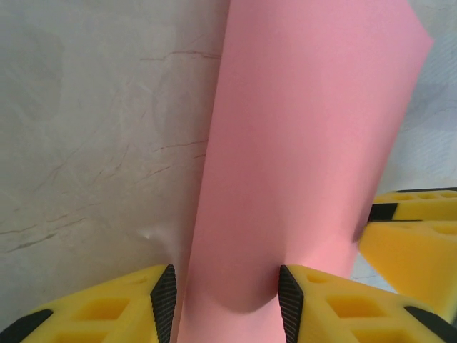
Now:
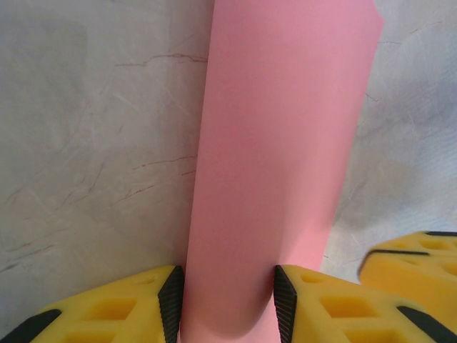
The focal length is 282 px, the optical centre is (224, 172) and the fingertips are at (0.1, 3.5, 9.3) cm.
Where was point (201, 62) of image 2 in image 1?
[210, 58]
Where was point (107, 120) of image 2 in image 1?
[133, 106]
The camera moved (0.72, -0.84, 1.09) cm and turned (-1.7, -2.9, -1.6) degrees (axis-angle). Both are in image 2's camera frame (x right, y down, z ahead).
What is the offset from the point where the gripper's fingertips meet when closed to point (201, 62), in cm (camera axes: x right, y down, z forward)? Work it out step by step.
Same point in image 1: (210, 58)
Lens distortion: small
With the camera's turn undone = (210, 58) rotated by (1.7, 2.9, 1.6) degrees = (228, 48)
Shift in x = 228 − 201 = 27 px
Pixels from centre = 228 − 224 = 4 px
Depth = (focal length × move right − pixels from centre × move ahead) ÷ shift = (282 × 0.72 − 4 × 1.09) ÷ 27 = (203.04 − 4.36) ÷ 27 = 198.68 ÷ 27 = 7.4 cm
Right of the camera = (x − centre x) × depth ÷ focal length = (201 − 224) × 7.4 ÷ 282 = -0.6 cm
Down from the camera = (y − centre y) × depth ÷ focal length = (62 − 172) × 7.4 ÷ 282 = -2.9 cm
Offset = (right, down, depth) − fingertips = (-0.6, -2.9, 7.4) − (0.1, 3.5, 9.3) = (-0.7, -6.4, -1.9) cm
Is that point where the fingertips would close? no
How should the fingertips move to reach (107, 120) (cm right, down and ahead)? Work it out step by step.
Same point in image 1: (133, 106)
Lens distortion: small
With the camera's turn undone = (133, 106) rotated by (1.7, 2.9, 1.6) degrees = (150, 96)
Shift in x = 150 − 107 = 43 px
Pixels from centre = 150 − 224 = -74 px
Depth = (focal length × move right − pixels from centre × move ahead) ÷ shift = (282 × 0.72 − (-74) × 1.09) ÷ 43 = (203.04 − (-80.66)) ÷ 43 = 283.7 ÷ 43 = 6.6 cm
Right of the camera = (x − centre x) × depth ÷ focal length = (107 − 224) × 6.6 ÷ 282 = -2.7 cm
Down from the camera = (y − centre y) × depth ÷ focal length = (120 − 172) × 6.6 ÷ 282 = -1.2 cm
Offset = (right, down, depth) − fingertips = (-2.7, -1.2, 6.6) − (0.1, 3.5, 9.3) = (-2.8, -4.7, -2.7) cm
Is that point where the fingertips would close? no
